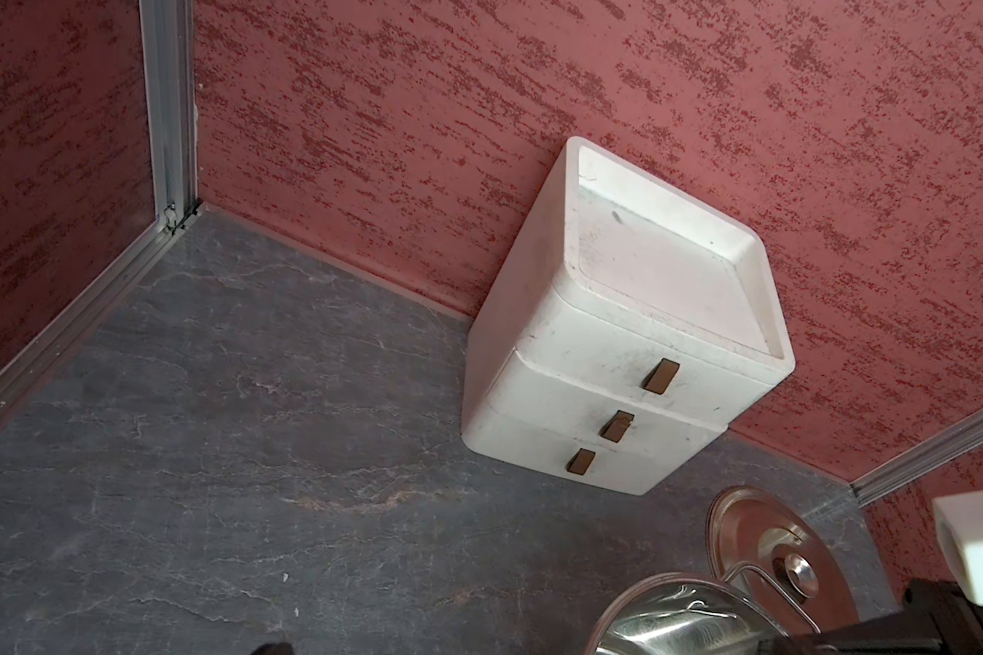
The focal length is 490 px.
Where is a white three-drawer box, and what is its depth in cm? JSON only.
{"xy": [627, 335], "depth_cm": 44.1}
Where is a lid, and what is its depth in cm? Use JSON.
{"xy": [768, 554], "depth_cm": 68.6}
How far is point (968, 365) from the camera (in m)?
0.73
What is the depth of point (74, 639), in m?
0.34
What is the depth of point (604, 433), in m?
0.53
